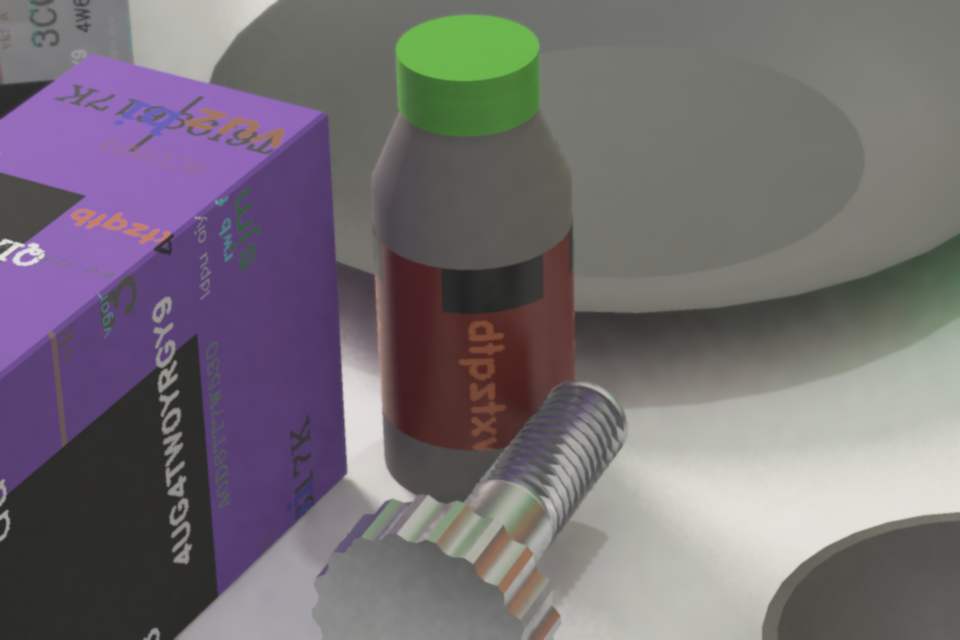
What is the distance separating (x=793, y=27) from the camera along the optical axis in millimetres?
967

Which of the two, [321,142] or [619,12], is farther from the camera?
[619,12]

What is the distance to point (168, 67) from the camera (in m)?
0.977

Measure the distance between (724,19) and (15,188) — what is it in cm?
29.3

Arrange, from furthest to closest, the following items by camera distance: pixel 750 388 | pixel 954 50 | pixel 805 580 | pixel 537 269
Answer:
pixel 954 50 → pixel 750 388 → pixel 537 269 → pixel 805 580

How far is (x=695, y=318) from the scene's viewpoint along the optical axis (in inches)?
33.87

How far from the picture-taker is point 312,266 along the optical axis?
76.9cm

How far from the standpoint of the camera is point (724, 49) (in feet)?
3.173

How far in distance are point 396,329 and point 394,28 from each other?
0.658ft

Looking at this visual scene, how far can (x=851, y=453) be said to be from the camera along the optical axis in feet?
2.657

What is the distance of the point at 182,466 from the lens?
742 mm

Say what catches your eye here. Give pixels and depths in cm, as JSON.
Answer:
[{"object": "bottle", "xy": [469, 254], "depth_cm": 76.2}, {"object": "plate", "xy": [673, 132], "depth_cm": 93.0}]

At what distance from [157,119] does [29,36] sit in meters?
0.192

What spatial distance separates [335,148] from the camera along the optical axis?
0.918m

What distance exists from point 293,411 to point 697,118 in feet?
0.652

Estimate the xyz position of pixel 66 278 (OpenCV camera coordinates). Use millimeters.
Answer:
(-80, -8, 704)

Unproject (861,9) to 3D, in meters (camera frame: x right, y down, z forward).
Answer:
(0.101, -0.082, 0.963)

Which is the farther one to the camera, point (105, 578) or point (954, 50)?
point (954, 50)
